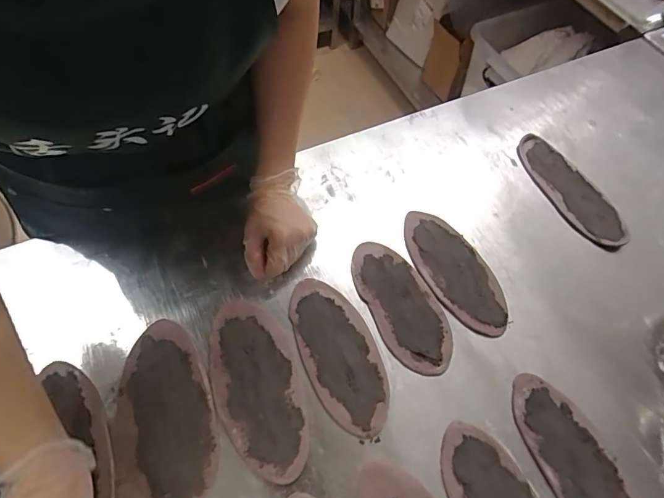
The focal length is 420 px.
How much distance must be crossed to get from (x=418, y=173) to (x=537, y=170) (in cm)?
18.6

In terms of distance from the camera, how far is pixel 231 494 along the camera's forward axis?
42.7cm

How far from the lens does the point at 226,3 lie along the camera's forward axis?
26.4 centimetres

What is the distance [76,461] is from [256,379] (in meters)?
0.177

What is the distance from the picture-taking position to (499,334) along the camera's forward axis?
51.7cm

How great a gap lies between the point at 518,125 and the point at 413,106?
1086 mm

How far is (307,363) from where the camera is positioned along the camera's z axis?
1.614 feet

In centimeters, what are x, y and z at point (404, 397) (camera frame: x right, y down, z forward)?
(8.3, 16.8, 48.2)

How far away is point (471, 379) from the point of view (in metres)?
0.491

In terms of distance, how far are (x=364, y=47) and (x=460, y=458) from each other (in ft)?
5.999

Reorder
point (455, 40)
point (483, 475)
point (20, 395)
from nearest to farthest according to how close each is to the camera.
point (20, 395) → point (483, 475) → point (455, 40)

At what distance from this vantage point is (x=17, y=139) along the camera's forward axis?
296 mm

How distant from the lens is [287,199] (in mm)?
537

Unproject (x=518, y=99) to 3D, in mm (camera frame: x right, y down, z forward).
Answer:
(327, -261, 731)

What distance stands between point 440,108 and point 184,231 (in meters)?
0.451

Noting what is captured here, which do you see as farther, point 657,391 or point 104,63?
point 657,391

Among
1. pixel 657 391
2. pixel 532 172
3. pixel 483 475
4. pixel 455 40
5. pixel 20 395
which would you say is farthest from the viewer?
pixel 455 40

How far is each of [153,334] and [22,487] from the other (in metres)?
0.192

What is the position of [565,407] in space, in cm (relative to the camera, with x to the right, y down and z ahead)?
(26.2, 17.7, 47.1)

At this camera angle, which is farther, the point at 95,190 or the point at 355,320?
the point at 355,320

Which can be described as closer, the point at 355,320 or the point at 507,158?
the point at 355,320

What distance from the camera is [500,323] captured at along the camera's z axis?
1.710ft

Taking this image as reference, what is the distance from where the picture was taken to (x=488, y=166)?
648mm
